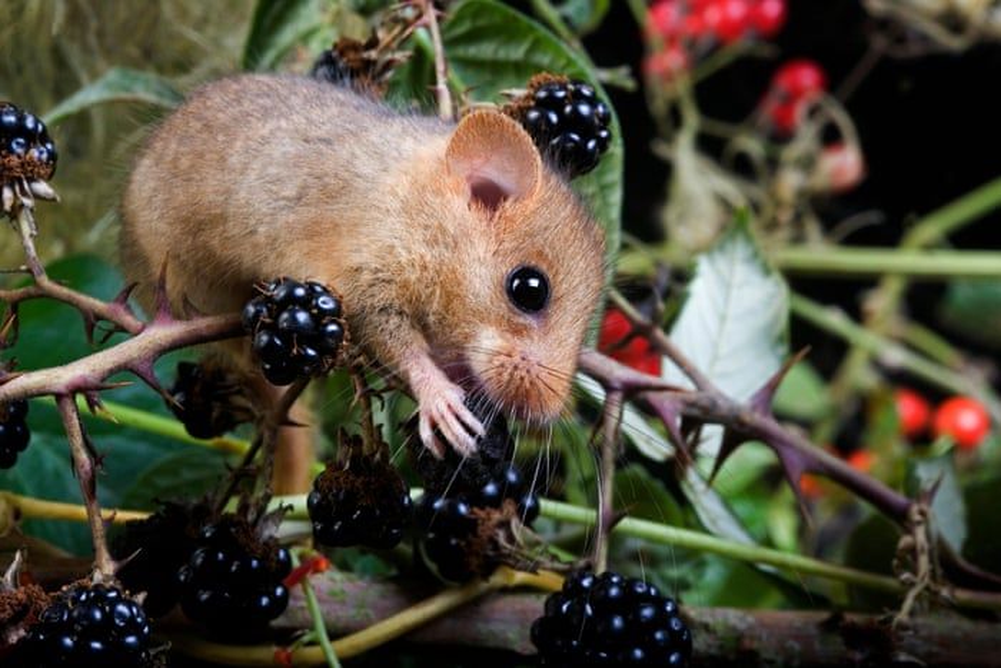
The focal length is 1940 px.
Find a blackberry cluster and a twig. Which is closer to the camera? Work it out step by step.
Blackberry cluster: at (472, 505), depth ≈ 28.8 cm
Twig: at (86, 485), depth ≈ 24.8 cm
Compare the depths: 24.8 < 28.8
Closer: twig
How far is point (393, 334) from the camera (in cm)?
29.4
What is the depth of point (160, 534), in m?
0.277
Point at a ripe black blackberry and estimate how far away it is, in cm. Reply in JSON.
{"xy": [233, 580], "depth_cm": 27.1}
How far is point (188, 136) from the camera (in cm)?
31.8
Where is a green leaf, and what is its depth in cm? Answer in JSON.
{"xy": [732, 318], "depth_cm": 36.8}
